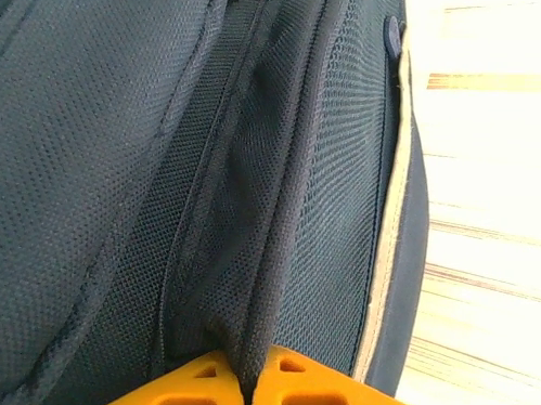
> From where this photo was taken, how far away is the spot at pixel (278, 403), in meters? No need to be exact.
0.07
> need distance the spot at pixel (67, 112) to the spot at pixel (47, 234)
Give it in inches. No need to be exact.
1
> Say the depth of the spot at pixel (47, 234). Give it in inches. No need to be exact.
3
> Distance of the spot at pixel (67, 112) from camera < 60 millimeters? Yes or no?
no
